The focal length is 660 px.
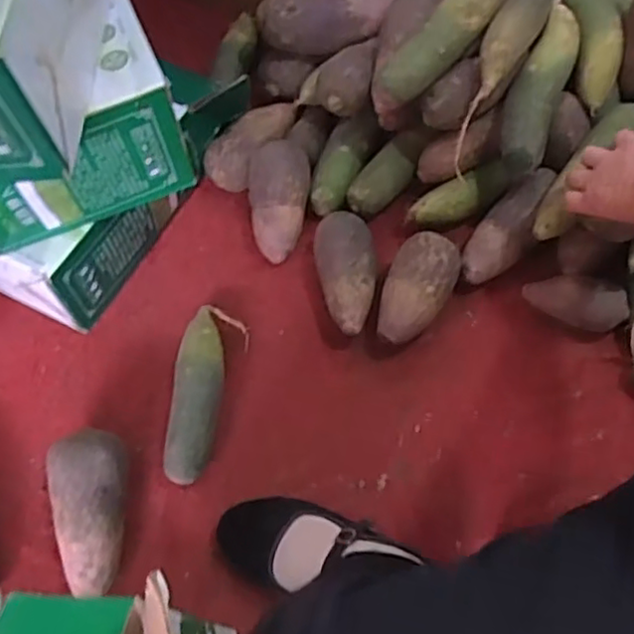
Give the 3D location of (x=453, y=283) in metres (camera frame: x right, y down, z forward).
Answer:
(0.157, -0.038, 0.766)

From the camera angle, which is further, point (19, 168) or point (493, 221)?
point (493, 221)

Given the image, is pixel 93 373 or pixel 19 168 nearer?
pixel 19 168

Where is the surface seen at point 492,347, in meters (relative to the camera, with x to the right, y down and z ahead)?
(0.206, 0.036, 0.782)

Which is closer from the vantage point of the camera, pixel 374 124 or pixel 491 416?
pixel 491 416

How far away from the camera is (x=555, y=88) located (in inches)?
29.68

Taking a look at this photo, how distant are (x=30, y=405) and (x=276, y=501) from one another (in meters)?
0.315

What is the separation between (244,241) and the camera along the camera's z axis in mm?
880

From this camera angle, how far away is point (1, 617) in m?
0.326

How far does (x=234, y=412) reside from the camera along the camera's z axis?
76.4 cm

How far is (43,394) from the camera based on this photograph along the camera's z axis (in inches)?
30.47

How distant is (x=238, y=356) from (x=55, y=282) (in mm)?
224

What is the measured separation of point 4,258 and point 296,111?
0.435 metres

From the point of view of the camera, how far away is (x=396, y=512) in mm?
678

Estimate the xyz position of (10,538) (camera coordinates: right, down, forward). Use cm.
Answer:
(-32.1, 23.1, 69.6)

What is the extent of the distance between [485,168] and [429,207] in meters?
0.082

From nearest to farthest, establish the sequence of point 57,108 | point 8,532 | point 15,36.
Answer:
point 15,36 < point 57,108 < point 8,532

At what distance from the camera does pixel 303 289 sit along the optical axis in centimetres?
80.4

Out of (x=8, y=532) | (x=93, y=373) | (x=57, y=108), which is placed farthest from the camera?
(x=93, y=373)

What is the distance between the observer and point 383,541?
0.616 meters

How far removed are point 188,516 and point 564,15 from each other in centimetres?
70.9

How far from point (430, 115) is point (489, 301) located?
9.07 inches

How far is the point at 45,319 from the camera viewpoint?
2.720 feet
